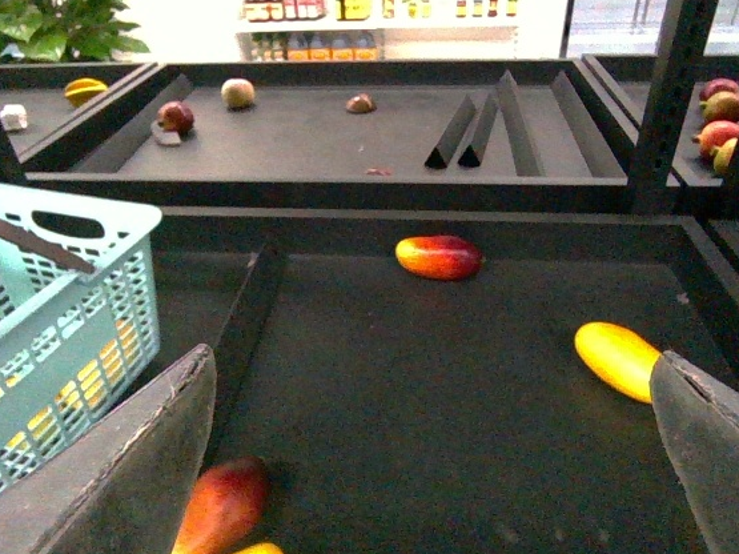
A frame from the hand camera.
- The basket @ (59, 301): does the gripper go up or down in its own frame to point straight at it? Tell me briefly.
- Go down.
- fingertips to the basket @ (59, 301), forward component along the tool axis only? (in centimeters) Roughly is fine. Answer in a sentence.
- The axial distance from the jaws to the basket @ (59, 301) is 28 centimeters.
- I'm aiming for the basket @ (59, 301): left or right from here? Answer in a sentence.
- In this image, the basket @ (59, 301) sits on the gripper's left.
